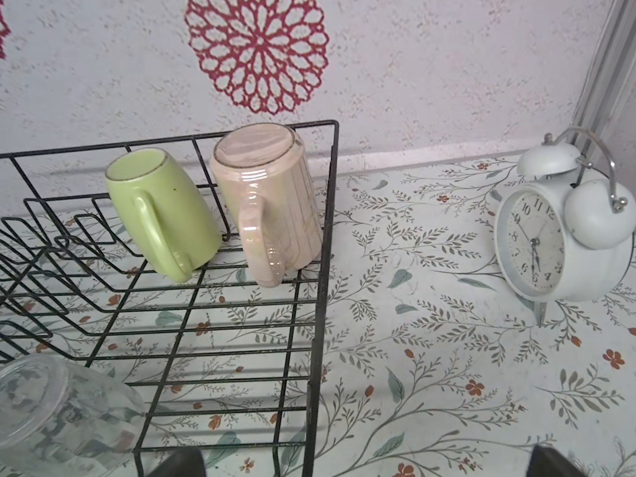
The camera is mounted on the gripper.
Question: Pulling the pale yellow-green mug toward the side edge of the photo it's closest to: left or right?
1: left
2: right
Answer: 1: left

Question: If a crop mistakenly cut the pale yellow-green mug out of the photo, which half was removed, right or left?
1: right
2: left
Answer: 2: left

